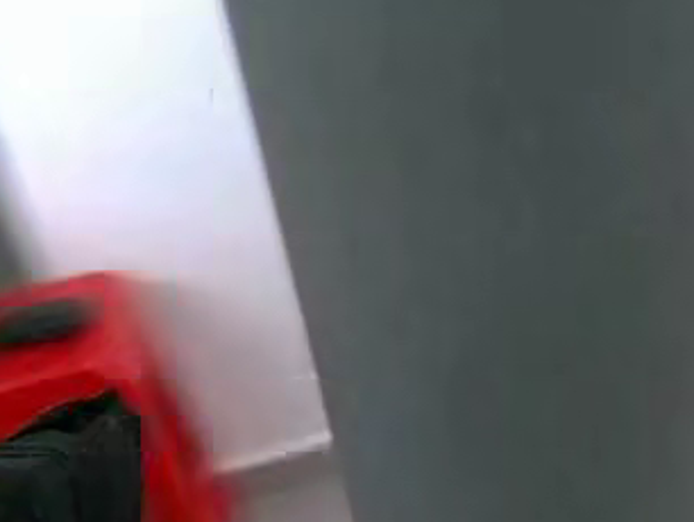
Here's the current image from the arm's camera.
Input: Find the distance between pixel 624,164 and the camera.
Output: 0.032 m.
Input: Say which is more distant from the camera: pixel 649,66 or pixel 78,375.
Output: Pixel 78,375.
Input: Pixel 78,375 is how far from pixel 663,94?
Output: 0.833 m.
Input: Along the viewing direction, how far away is pixel 540,94?
Output: 0.032 m.
Input: how far away is pixel 559,219 from the camera in this shot
Output: 0.034 m.
Input: How far is pixel 663,94 from me, looking through this camera?
Output: 0.031 m.
Input: Tell me how far into the scene pixel 686,98 sits, measured from the camera.
Output: 0.031 m.
